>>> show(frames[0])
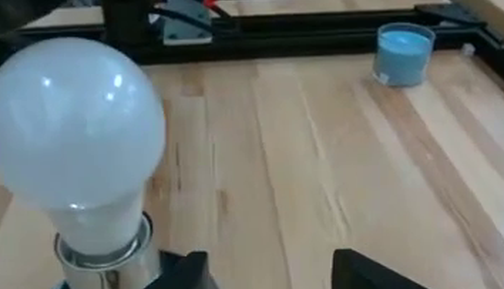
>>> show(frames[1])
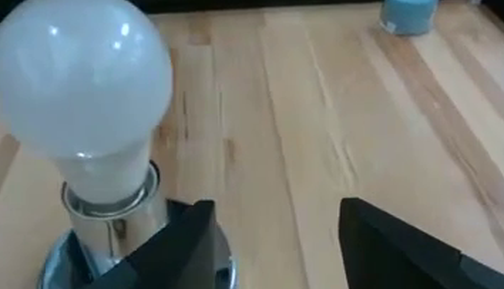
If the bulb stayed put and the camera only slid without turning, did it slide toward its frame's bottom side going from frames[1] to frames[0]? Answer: No
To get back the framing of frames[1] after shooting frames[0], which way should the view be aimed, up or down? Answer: Down
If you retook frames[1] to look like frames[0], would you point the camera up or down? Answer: Up
